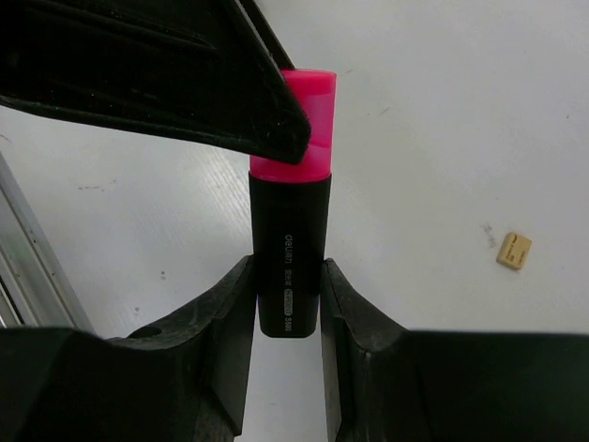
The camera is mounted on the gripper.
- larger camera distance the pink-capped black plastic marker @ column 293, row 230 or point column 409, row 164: Point column 409, row 164
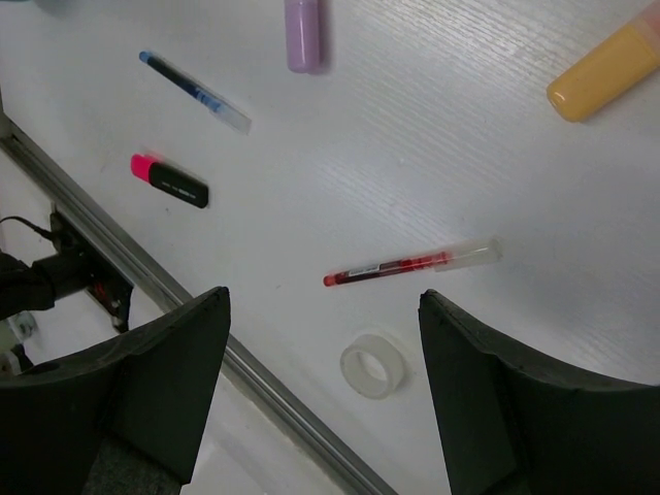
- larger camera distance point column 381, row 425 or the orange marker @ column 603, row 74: Point column 381, row 425
